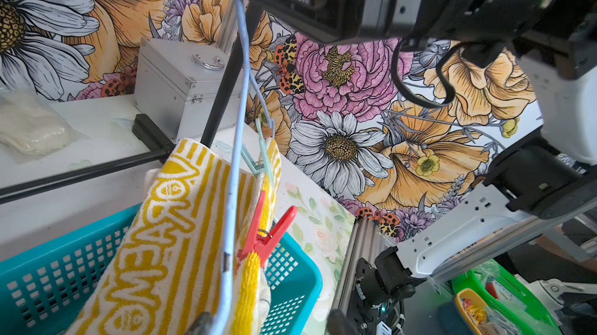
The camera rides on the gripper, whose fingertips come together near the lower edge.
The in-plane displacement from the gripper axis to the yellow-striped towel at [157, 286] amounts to 120 millimeters left and 101 millimeters down.
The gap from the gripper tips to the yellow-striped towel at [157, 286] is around 193 millimeters.
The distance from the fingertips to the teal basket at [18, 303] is 290 millimeters.
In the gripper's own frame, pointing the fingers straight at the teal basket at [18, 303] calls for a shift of 252 millimeters left and 105 millimeters down.
